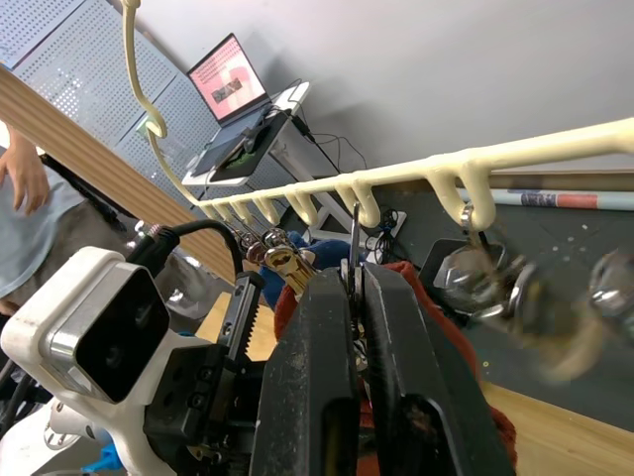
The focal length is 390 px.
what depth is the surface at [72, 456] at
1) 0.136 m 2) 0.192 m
2
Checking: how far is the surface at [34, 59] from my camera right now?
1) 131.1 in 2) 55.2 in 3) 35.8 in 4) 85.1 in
2
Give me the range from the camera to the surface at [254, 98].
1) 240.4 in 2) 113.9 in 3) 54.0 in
3
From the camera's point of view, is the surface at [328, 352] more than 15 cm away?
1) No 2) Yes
1
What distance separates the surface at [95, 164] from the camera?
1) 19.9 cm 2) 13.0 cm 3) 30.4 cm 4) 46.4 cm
4
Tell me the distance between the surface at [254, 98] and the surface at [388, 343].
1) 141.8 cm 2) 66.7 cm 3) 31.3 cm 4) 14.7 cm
1
